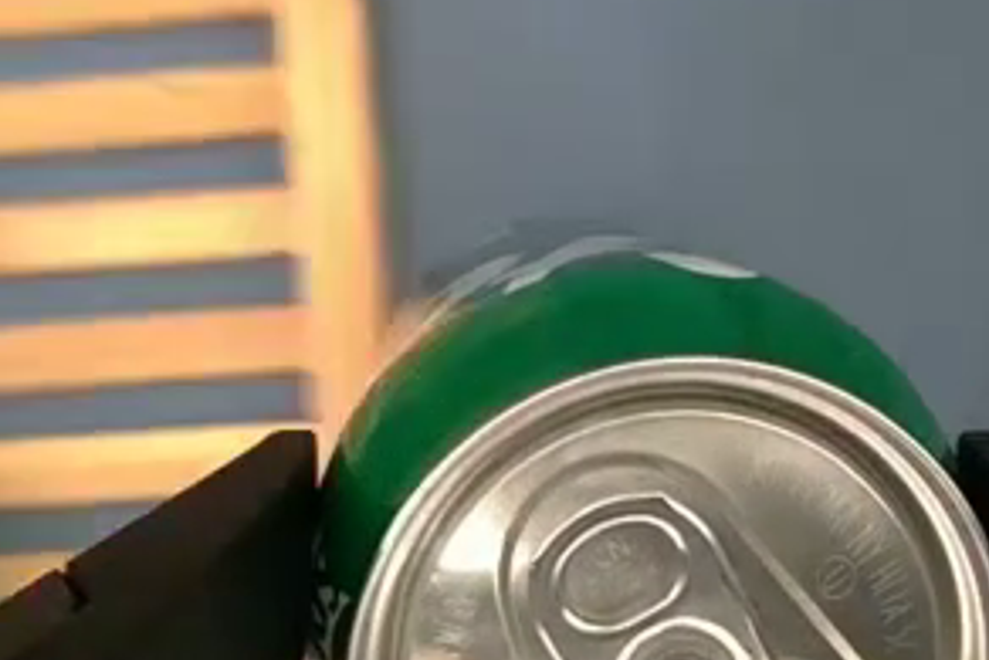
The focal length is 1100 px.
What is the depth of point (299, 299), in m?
0.26
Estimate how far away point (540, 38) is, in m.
0.25
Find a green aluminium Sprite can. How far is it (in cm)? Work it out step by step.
Position in the image: (658, 651)
Edges: (320, 565), (987, 565)
Span in the image = 987 − 320 = 667 px
Physical span ≈ 5.5 cm
Distance from the camera = focal length × physical span / span in the image = 1100 × 5.5 / 667 = 9.1 cm
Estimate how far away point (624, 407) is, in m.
0.09
